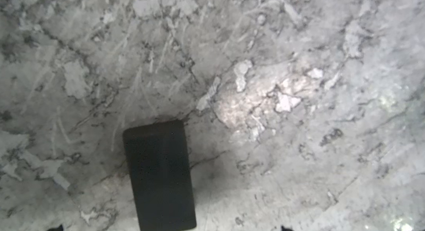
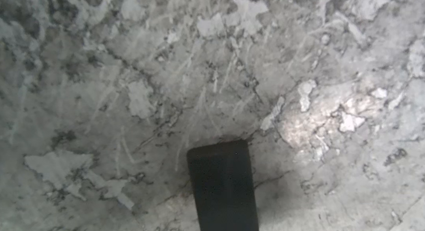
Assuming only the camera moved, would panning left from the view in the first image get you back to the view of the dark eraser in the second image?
yes
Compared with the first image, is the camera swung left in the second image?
yes
